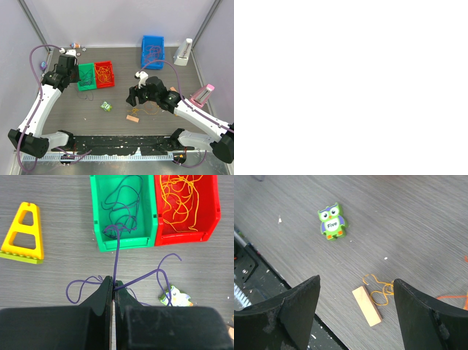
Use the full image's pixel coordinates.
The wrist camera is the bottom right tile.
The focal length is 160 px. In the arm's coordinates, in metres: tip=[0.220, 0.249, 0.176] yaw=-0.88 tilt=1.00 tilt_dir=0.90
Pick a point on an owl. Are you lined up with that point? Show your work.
Owl: at (332, 221)
Going straight down, the gripper lands at: (384, 278)
Gap right in the picture ~ -0.102 m
Gap up in the picture ~ 0.115 m
Picture right, in the arm's axes = (cos(yaw), sin(yaw)) = (cos(-0.88), sin(-0.88)) = (0.637, -0.771)
Picture up, in the arm's axes = (-sin(yaw), cos(yaw)) = (0.771, 0.637)
Move = gap right * picture right + gap up * picture up = -0.102 * (0.637, -0.771) + 0.115 * (0.771, 0.637) = (0.024, 0.152) m
Goal = tip + move = (0.220, 0.249) + (0.024, 0.152) = (0.244, 0.401) m
Distance to move = sqrt(0.024**2 + 0.152**2) = 0.154 m
Lined up (within 0.02 m)? 0.154 >= 0.02, so no
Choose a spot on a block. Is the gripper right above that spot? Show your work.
Block: at (367, 306)
Going straight down, the gripper lands at: (384, 278)
Gap right in the picture ~ -0.031 m
Gap up in the picture ~ -0.052 m
Picture right, in the arm's axes = (cos(yaw), sin(yaw)) = (cos(-0.88), sin(-0.88)) = (0.637, -0.771)
Picture up, in the arm's axes = (-sin(yaw), cos(yaw)) = (0.771, 0.637)
Move = gap right * picture right + gap up * picture up = -0.031 * (0.637, -0.771) + (-0.052) * (0.771, 0.637) = (-0.060, -0.009) m
Goal = tip + move = (0.220, 0.249) + (-0.060, -0.009) = (0.160, 0.240) m
Distance to move = sqrt((-0.060)**2 + (-0.009)**2) = 0.061 m
Lined up (within 0.02 m)? 0.061 >= 0.02, so no
